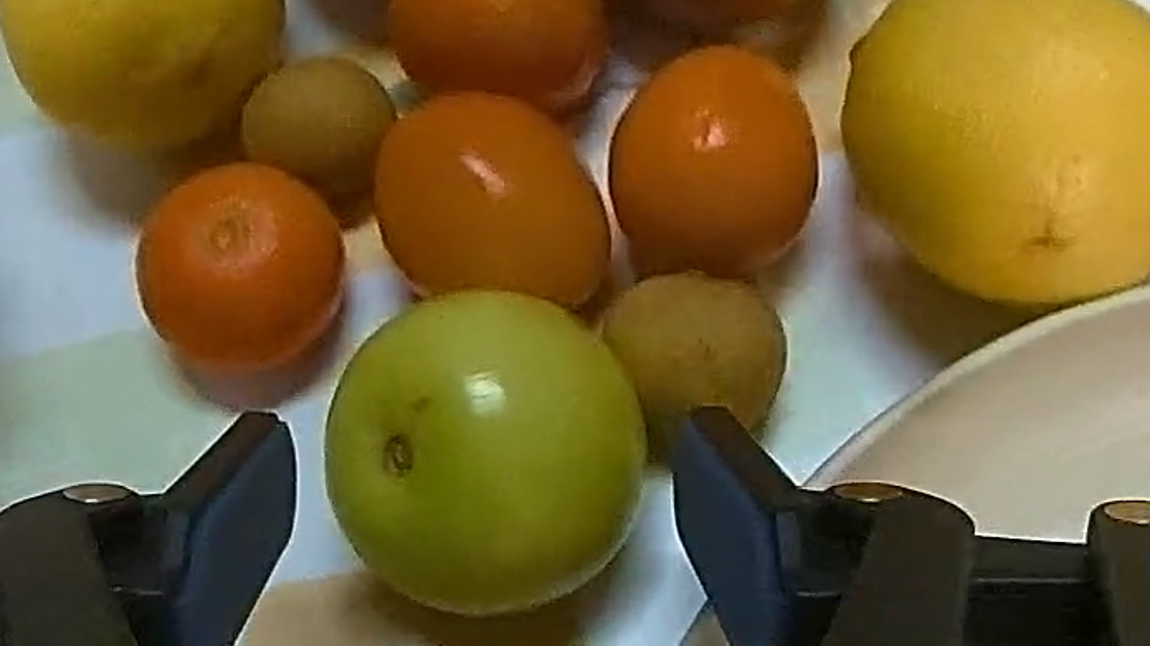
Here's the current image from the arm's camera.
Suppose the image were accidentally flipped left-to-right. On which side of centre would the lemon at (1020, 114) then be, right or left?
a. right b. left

b

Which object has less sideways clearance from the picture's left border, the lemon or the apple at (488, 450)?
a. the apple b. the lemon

a

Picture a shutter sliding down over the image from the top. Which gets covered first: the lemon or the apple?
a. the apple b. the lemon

b

